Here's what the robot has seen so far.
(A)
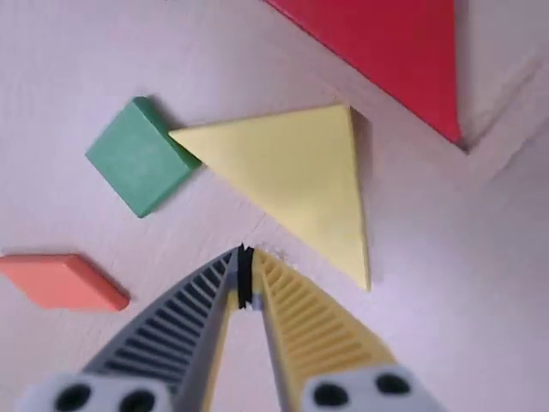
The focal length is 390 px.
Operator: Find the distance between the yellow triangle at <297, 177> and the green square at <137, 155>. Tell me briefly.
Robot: Roughly 2.5 inches in a straight line.
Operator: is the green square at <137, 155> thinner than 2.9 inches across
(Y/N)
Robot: Y
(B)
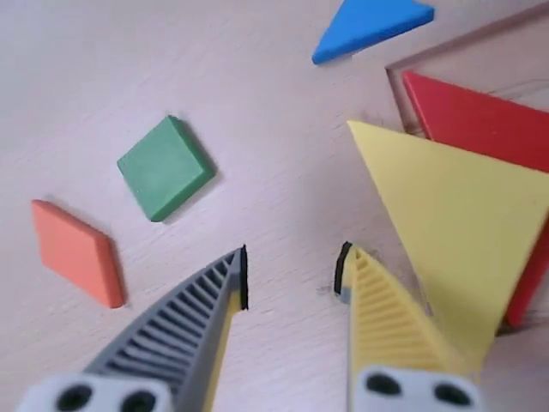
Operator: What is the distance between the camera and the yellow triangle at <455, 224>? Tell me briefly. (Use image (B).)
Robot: 5.4 inches from the camera.
